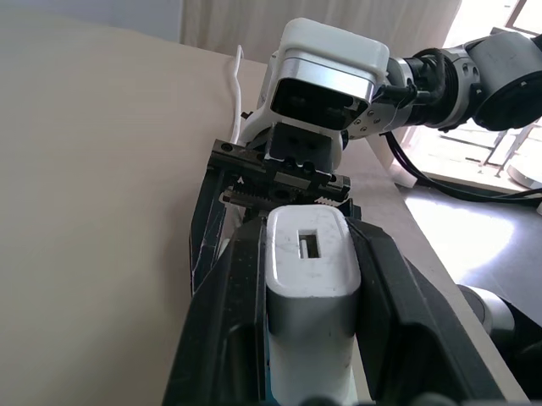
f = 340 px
does the spot at pixel [301, 268] sit further than 38 mm away from the lens
Yes
Which object has the greater depth, the spot at pixel [395, 147] or the spot at pixel [500, 96]? Answer in a sentence.
Comparing the spot at pixel [395, 147] with the spot at pixel [500, 96], the object at greater depth is the spot at pixel [395, 147].
Please verify whether the lens is less than 140 mm from the spot at pixel [456, 330].
Yes
100 mm: is the spot at pixel [295, 141] farther than that from the camera?
Yes
Measure the spot at pixel [395, 147] to the spot at pixel [456, 330], straight line. Answer in a sentence.
The vector from the spot at pixel [395, 147] to the spot at pixel [456, 330] has a length of 282 mm.
